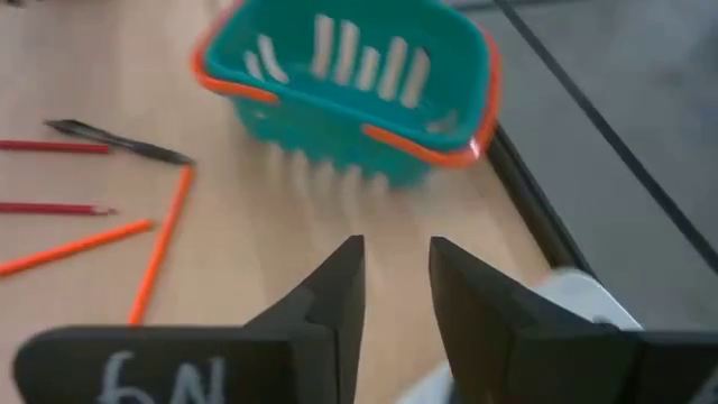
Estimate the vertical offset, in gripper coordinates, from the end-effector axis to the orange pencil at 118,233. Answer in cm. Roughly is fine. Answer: 7 cm down
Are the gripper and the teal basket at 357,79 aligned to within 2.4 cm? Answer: No
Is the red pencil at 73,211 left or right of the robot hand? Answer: Left
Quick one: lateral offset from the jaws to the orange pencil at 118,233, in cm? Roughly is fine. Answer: 20 cm left
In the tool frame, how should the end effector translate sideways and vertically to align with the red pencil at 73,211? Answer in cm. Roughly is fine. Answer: 24 cm left / 6 cm down
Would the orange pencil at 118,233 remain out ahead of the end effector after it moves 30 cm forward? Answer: No
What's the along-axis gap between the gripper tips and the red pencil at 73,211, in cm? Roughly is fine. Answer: Roughly 18 cm
